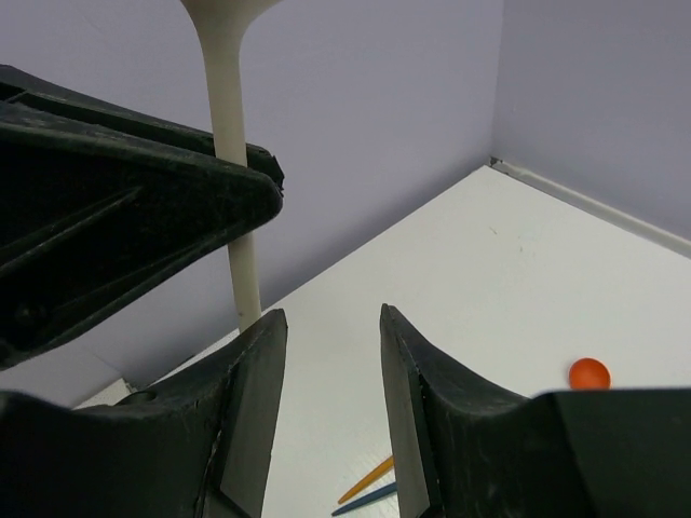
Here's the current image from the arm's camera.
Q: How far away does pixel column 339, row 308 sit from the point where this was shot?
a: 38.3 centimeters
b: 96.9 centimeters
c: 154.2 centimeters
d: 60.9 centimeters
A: d
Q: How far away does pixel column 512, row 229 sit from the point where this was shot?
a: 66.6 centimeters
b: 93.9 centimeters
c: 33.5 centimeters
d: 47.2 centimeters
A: a
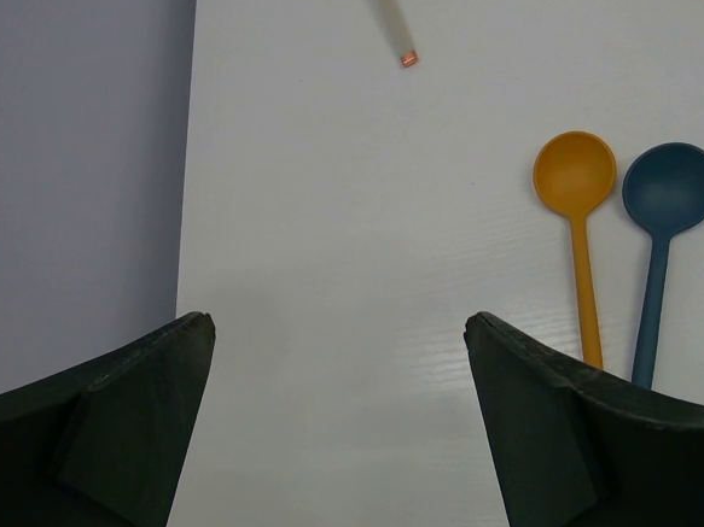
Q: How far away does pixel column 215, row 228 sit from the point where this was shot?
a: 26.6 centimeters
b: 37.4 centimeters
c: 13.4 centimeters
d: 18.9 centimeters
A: b
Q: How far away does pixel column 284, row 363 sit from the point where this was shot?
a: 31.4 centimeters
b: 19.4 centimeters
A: a
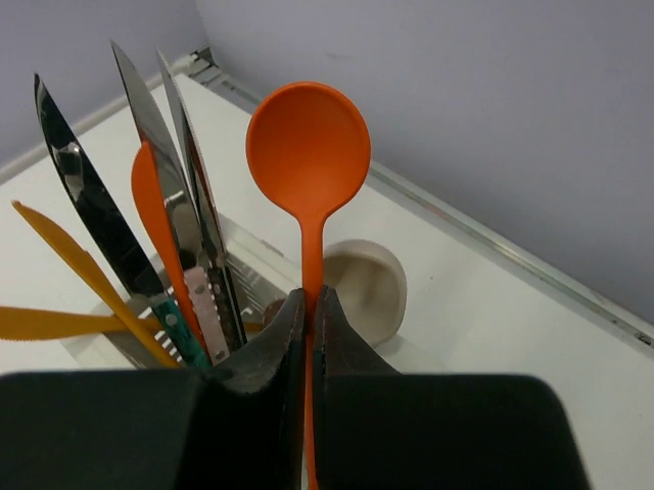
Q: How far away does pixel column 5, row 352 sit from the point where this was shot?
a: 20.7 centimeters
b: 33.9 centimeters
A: b
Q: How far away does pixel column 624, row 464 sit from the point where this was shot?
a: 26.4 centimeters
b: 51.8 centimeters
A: a
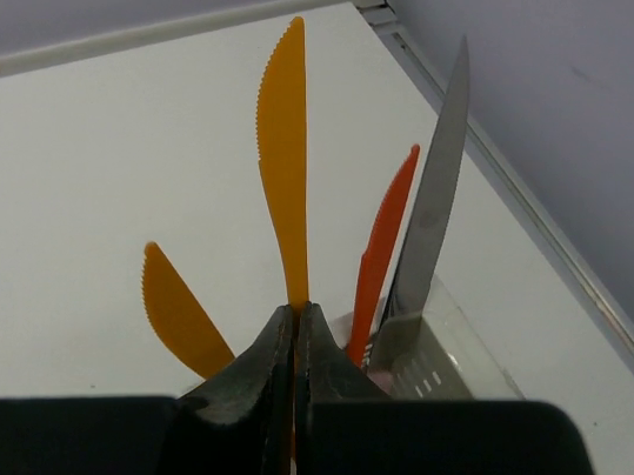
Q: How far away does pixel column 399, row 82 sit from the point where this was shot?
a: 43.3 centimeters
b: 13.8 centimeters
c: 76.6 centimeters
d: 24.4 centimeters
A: a
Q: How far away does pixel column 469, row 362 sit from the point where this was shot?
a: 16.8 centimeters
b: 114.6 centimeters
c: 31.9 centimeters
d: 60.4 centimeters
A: a
